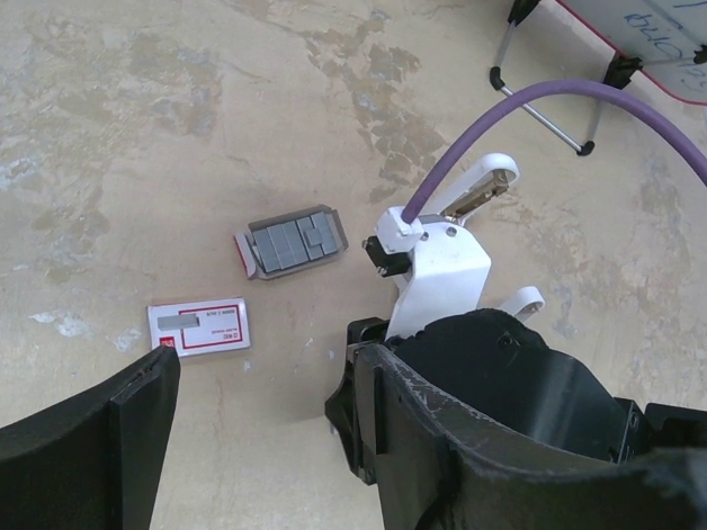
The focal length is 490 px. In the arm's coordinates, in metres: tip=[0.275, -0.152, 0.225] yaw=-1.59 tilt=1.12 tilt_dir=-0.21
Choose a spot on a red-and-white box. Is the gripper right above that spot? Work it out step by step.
Red-and-white box: pixel (197, 326)
Where the gripper would land: (171, 379)
Offset right in the picture ≈ 0.013 m
Offset up in the picture ≈ 0.036 m
Picture right, in the arm's axes = (cos(yaw), sin(yaw)) = (cos(-1.59), sin(-1.59)) = (-0.019, -1.000)
Picture up, in the arm's axes = (-sin(yaw), cos(yaw)) = (1.000, -0.019)
Move = offset right * picture right + offset up * picture up = 0.013 * (-0.019, -1.000) + 0.036 * (1.000, -0.019) = (0.036, -0.014) m
Goal = tip + move = (0.275, -0.152) + (0.036, -0.014) = (0.311, -0.166) m
Distance to move = sqrt(0.036^2 + (-0.014)^2) = 0.039 m
Lined up (within 0.02 m)? 0.039 >= 0.02, so no
